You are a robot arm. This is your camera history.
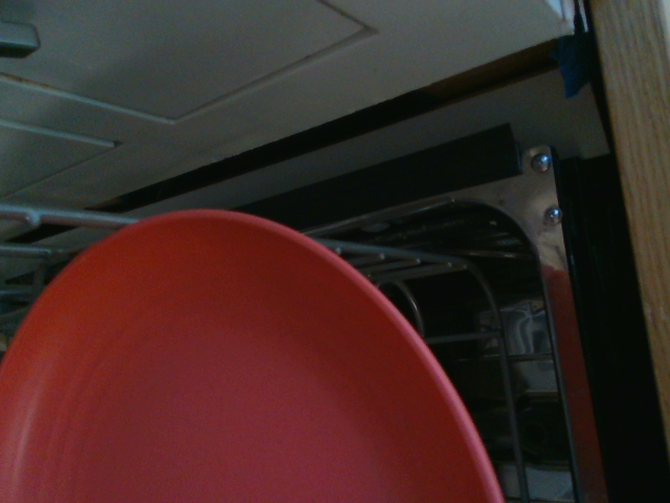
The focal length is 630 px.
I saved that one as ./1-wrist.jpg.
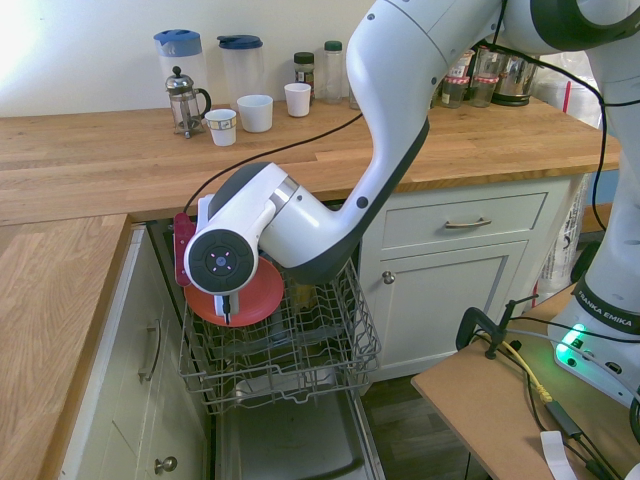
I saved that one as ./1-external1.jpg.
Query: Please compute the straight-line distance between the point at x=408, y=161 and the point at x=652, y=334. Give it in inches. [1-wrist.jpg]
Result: About 5.9 inches.
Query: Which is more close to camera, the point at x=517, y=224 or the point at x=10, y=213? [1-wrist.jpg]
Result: The point at x=10, y=213.
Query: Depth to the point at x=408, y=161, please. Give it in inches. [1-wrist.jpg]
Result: About 13.5 inches.
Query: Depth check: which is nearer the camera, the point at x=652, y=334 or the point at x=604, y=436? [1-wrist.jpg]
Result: The point at x=652, y=334.
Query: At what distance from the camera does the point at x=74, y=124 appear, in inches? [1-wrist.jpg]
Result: About 12.4 inches.
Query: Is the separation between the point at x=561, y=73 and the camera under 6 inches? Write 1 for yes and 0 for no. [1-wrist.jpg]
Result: 0
